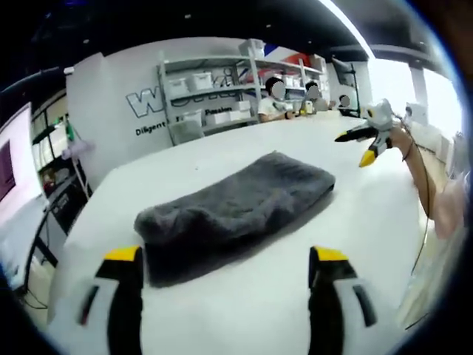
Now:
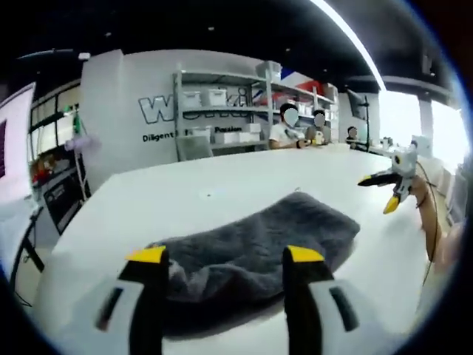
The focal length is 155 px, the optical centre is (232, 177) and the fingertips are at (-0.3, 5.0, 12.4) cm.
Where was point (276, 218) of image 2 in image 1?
[250, 176]
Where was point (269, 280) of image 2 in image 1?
[236, 223]
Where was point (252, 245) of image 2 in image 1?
[225, 198]
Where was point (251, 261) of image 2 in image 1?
[223, 210]
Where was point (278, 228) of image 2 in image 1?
[251, 183]
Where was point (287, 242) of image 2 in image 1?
[259, 195]
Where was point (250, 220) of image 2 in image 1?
[226, 180]
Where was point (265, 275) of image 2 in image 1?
[234, 219]
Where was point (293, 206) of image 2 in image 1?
[267, 164]
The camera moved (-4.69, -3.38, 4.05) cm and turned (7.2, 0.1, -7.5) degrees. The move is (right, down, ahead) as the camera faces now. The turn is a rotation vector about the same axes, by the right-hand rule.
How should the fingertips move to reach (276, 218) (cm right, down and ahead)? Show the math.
Same point in image 1: (250, 176)
Lens distortion: too large to triangulate
Depth by eye ≈ 26.6 cm
Right of the camera ≈ 7.9 cm
Down from the camera ≈ 7.5 cm
From the fingertips = (right, down, depth) - fingertips = (7.9, 7.5, 26.6) - (-0.3, 5.0, 12.4) = (8.2, 2.5, 14.2) cm
If I closed now, would that point be between the fingertips? no
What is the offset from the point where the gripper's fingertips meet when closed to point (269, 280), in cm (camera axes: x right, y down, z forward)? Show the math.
Same point in image 1: (236, 223)
Lens distortion: too large to triangulate
Depth by eye ≈ 13.6 cm
Right of the camera ≈ 4.0 cm
Down from the camera ≈ 11.1 cm
From the fingertips = (right, down, depth) - fingertips = (4.0, 11.1, 13.6) - (-0.3, 5.0, 12.4) = (4.3, 6.1, 1.2) cm
If I closed now, would that point be between the fingertips? no
